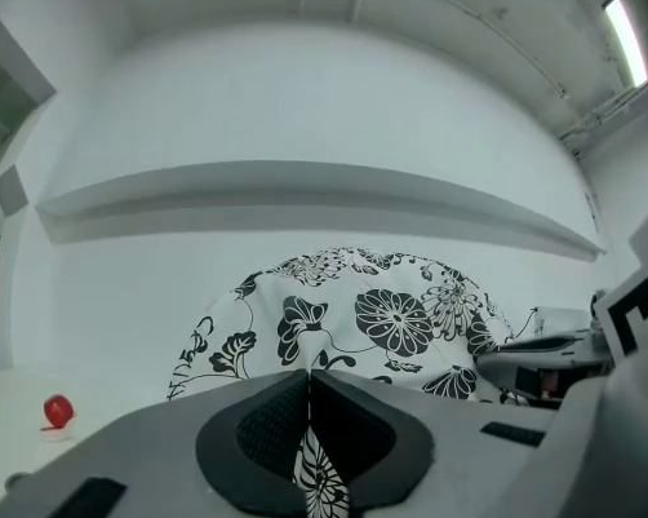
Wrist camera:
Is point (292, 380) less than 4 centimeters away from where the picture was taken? no
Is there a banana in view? No, there isn't one.
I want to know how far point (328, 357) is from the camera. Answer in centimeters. 12.9 centimeters
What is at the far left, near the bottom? A shiny red round object on a white base
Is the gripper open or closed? Closed, with the fingertips together
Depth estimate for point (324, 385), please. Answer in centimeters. 7.9 centimeters
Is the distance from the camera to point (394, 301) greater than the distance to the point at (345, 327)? yes
